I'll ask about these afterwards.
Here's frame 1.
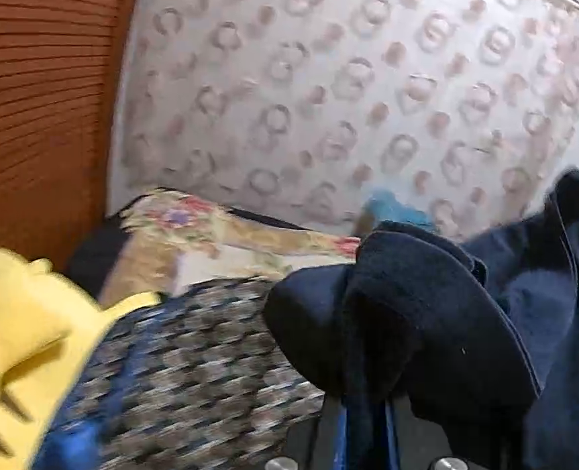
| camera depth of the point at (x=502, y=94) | 177 cm. |
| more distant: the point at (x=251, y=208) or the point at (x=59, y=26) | The point at (x=251, y=208). |
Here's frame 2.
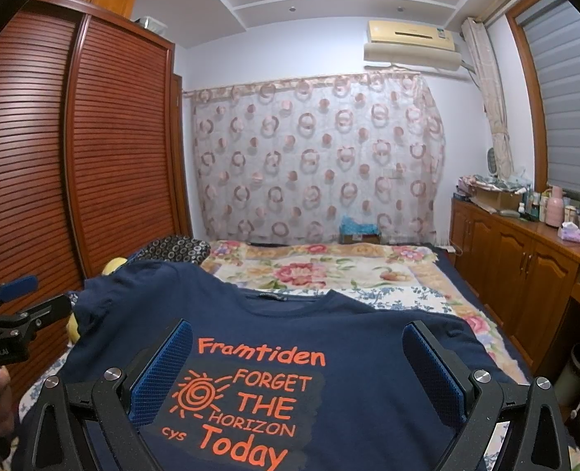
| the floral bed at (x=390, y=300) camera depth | 44 cm. |
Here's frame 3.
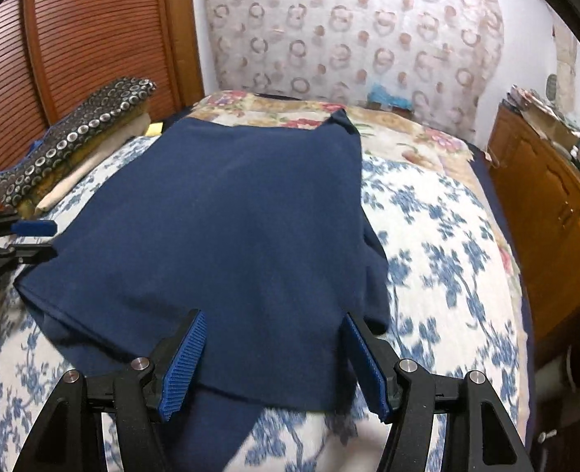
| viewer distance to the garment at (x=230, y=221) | 17 cm. |
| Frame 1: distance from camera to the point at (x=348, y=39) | 177 cm. |
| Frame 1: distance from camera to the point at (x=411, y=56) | 178 cm. |
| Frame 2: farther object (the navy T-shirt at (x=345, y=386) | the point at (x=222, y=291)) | The point at (x=222, y=291). |
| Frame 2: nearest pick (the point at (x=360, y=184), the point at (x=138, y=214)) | The point at (x=138, y=214). |
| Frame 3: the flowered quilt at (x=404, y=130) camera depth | 103 cm. |
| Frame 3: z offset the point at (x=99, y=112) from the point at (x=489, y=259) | 11 cm. |
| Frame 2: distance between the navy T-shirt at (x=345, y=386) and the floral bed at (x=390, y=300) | 23 cm. |
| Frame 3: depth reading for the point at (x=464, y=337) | 12 cm. |
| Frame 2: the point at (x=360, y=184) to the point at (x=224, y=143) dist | 127 cm. |
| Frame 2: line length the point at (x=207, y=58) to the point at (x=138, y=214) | 190 cm. |
